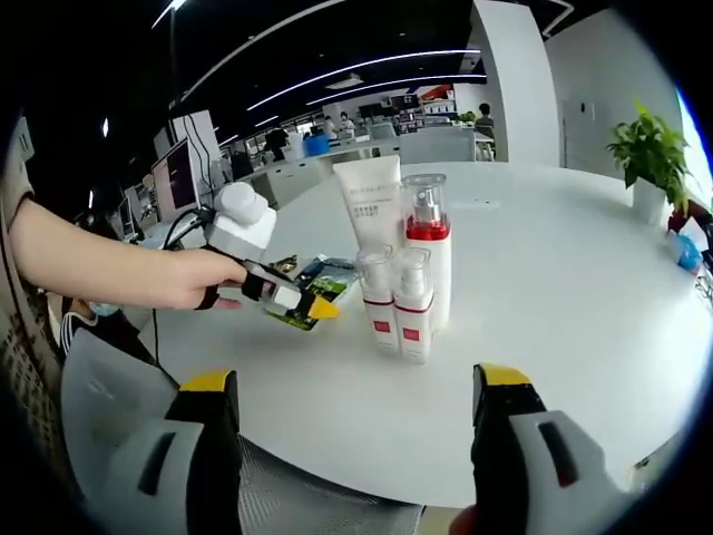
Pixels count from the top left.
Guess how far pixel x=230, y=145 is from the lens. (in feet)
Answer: 14.1
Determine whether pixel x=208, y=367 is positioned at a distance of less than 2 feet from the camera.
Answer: yes
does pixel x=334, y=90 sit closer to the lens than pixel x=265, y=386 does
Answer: no
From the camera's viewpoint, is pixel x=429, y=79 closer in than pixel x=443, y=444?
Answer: no
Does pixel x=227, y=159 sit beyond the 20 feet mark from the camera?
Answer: no
